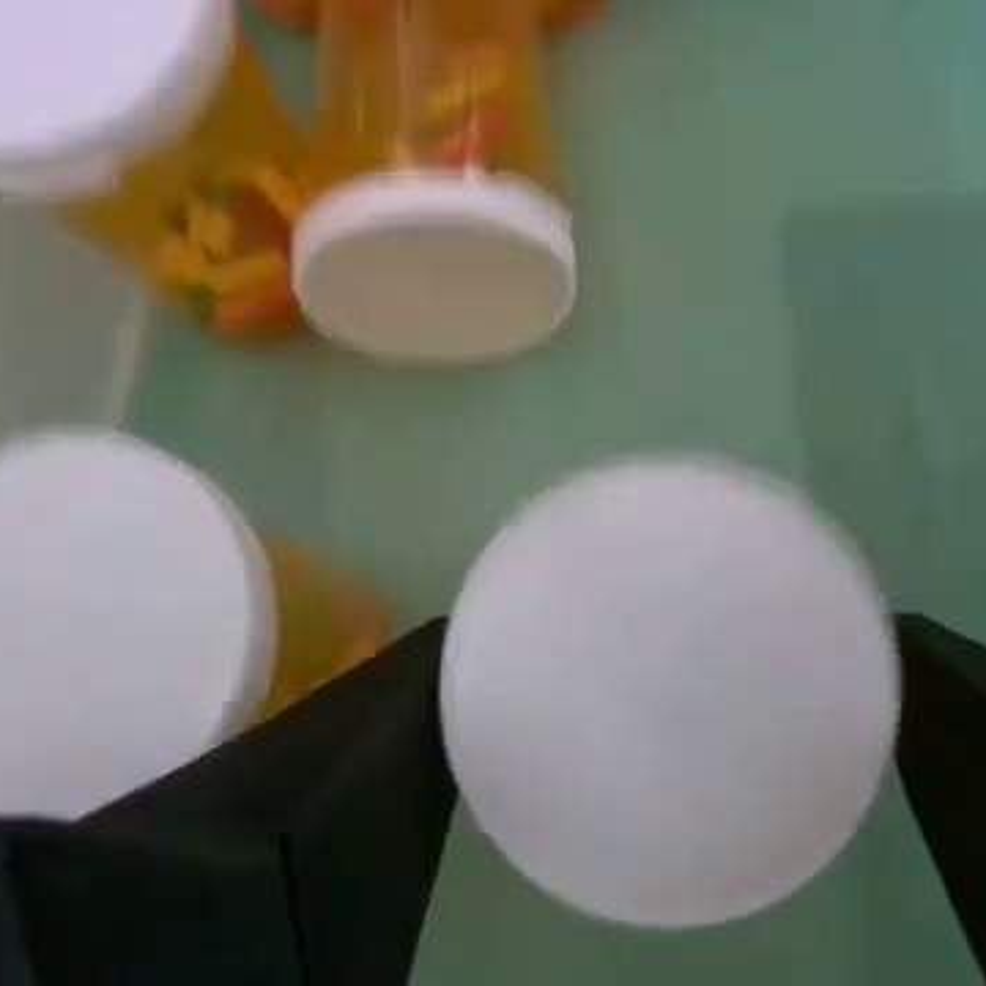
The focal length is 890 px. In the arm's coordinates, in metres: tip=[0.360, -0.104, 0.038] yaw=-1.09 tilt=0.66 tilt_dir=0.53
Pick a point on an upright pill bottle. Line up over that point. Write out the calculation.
Upright pill bottle: at (672, 683)
Where the gripper would land: (683, 657)
Gap right in the picture ≈ -0.002 m
Gap up in the picture ≈ -0.006 m
Picture right, in the arm's axes = (cos(yaw), sin(yaw)) = (cos(-1.09), sin(-1.09)) = (0.462, -0.887)
Picture up, in the arm's axes = (-sin(yaw), cos(yaw)) = (0.887, 0.462)
Move = gap right × picture right + gap up × picture up = -0.002 × (0.462, -0.887) + (-0.006) × (0.887, 0.462) = (-0.006, -0.001) m
Goal = tip + move = (0.360, -0.104) + (-0.006, -0.001) = (0.354, -0.105) m
Length of the move = √((-0.006)² + (-0.001)²) = 0.006 m
Lined up before the move (within 0.02 m)? 0.006 < 0.02, so yes
